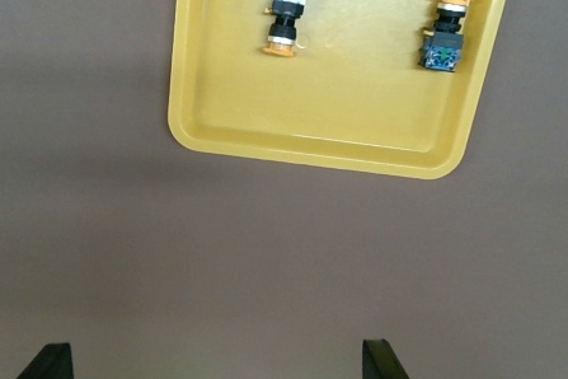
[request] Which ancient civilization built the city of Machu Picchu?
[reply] The Inca built Machu Picchu in the 15th century.
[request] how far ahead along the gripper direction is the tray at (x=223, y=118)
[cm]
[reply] It's 41.6 centimeters.
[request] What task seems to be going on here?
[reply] A gripper seems to be getting ready to pick up or place small parts in a tray.
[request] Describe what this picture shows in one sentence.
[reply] A yellow tray holding two small parts with black, white and orange sections sits on a plain grey-brown surface, with two dark gripper fingers at the bottom edge.
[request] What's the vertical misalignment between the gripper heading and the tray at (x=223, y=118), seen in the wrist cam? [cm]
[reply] Move 7.2 centimeters up.
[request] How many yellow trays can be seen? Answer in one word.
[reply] One
